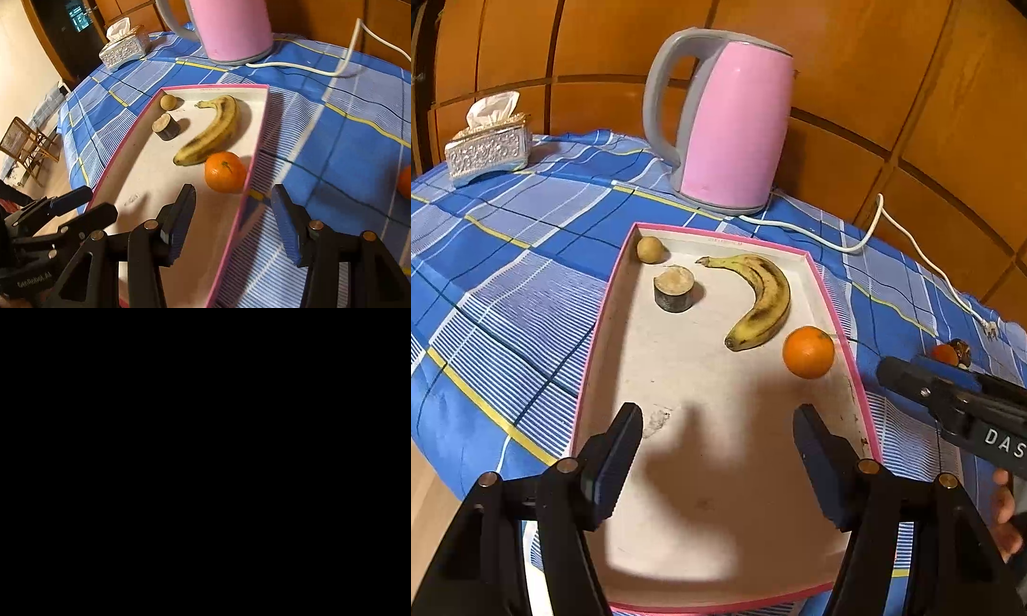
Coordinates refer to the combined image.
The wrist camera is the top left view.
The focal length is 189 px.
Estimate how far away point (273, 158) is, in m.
0.202
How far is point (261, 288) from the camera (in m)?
0.123
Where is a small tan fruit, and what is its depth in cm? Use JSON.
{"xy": [168, 102], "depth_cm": 28.6}
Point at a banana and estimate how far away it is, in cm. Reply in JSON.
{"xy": [213, 130], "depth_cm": 21.1}
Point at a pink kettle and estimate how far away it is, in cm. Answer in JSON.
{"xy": [225, 3], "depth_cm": 24.9}
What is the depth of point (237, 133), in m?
0.235
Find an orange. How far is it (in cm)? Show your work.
Position in the image: (226, 172)
Edges: (204, 170), (247, 173)
Apparent size = sqrt((247 - 204)^2 + (173 - 170)^2) = 43 px
True size: about 4.1 cm
Depth = focal length * true size / apparent size = 189 * 4.1 / 43 = 18.0 cm
